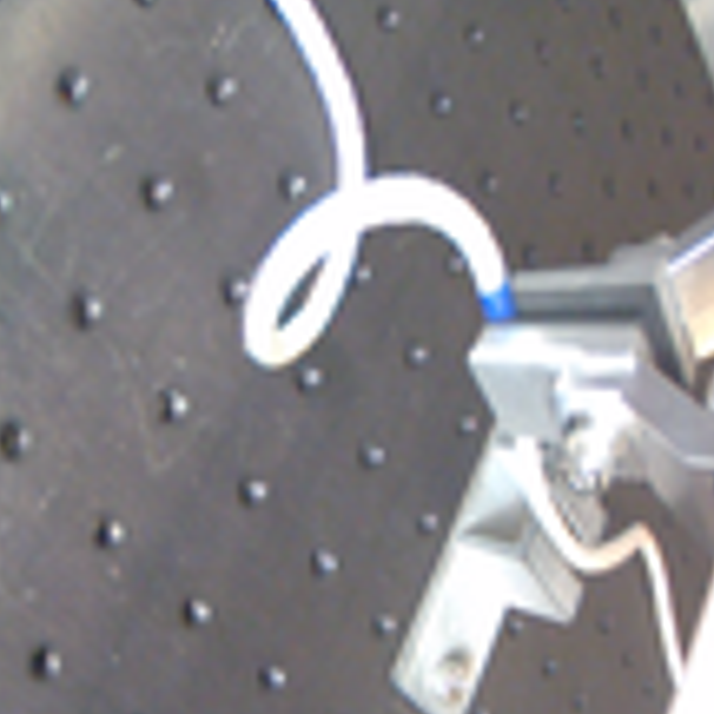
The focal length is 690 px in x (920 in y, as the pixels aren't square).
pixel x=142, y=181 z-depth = 14.3 cm
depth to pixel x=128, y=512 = 14.1 cm
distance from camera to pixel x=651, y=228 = 26.7 cm
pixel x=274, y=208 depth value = 16.2 cm
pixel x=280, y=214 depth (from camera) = 16.4 cm
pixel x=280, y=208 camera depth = 16.3 cm
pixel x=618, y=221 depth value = 25.1 cm
